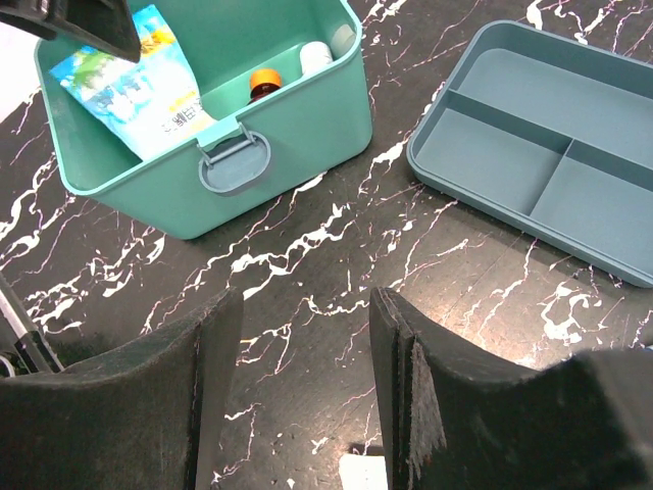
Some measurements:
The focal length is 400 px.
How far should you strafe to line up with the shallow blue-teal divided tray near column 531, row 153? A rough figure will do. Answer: Around 18 cm to the right.
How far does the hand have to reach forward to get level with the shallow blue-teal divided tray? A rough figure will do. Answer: Still 18 cm.
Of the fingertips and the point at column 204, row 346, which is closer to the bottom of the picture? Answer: The point at column 204, row 346 is nearer the bottom of the picture than the fingertips.
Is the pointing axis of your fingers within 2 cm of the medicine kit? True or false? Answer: false
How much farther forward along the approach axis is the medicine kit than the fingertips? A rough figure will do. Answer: That'd be 16 cm.
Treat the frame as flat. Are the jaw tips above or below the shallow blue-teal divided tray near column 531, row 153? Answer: In the frame, the jaw tips are below the shallow blue-teal divided tray near column 531, row 153.
